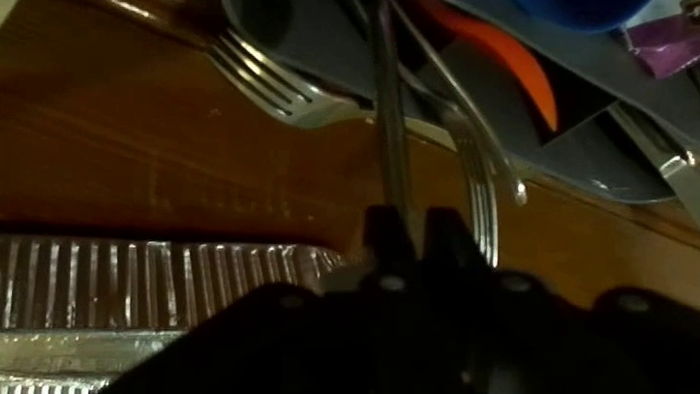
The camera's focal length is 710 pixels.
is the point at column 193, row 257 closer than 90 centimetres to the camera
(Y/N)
Y
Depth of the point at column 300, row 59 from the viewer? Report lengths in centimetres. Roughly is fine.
26 centimetres
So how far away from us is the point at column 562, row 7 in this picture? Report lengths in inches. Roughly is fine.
11 inches
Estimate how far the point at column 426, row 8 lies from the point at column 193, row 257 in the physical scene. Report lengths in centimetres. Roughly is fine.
20 centimetres
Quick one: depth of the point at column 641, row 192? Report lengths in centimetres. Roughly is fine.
41 centimetres
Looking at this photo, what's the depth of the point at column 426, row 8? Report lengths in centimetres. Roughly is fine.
27 centimetres
